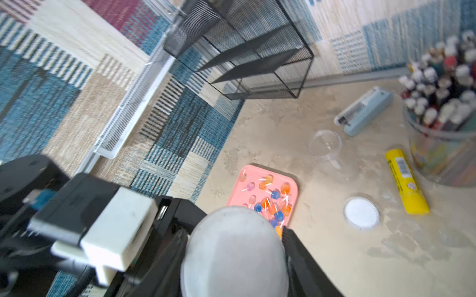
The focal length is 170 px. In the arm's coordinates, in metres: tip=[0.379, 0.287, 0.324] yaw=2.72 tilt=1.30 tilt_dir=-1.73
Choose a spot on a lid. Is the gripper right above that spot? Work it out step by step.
Lid: pixel (231, 262)
Spot straight below the gripper: (236, 242)
Error right in the picture: about 0.010 m, ignoring height (the point only appears left of the landing spot because of the viewpoint)
Error up in the picture: about -0.012 m
Picture right, in the arm's axes = (cos(yaw), sin(yaw)) = (cos(2.72), sin(2.72)) = (-0.912, 0.409)
Picture up, in the arm's axes = (-sin(yaw), cos(yaw)) = (-0.409, -0.912)
Move = error right * picture right + error up * picture up = 0.010 * (-0.912, 0.409) + (-0.012) * (-0.409, -0.912) = (-0.004, 0.015) m
Target = tip + move = (0.379, 0.287) + (-0.004, 0.015) = (0.375, 0.302) m
Length of the move = sqrt((-0.004)^2 + 0.015^2) = 0.016 m
Lined up (within 0.02 m)? 0.016 < 0.02, so yes
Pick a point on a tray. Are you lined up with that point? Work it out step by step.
Tray: pixel (257, 172)
Spot straight below the gripper: (236, 242)
Error right in the picture: about -0.182 m, ignoring height (the point only appears right of the landing spot because of the viewpoint)
Error up in the picture: about 0.270 m
Picture right, in the arm's axes = (cos(yaw), sin(yaw)) = (cos(2.72), sin(2.72)) = (-0.912, 0.409)
Picture up, in the arm's axes = (-sin(yaw), cos(yaw)) = (-0.409, -0.912)
Move = error right * picture right + error up * picture up = -0.182 * (-0.912, 0.409) + 0.270 * (-0.409, -0.912) = (0.056, -0.321) m
Target = tip + move = (0.379, 0.287) + (0.056, -0.321) = (0.435, -0.034) m
Length of the move = sqrt(0.056^2 + (-0.321)^2) = 0.326 m
Lined up (within 0.02 m)? 0.326 >= 0.02, so no
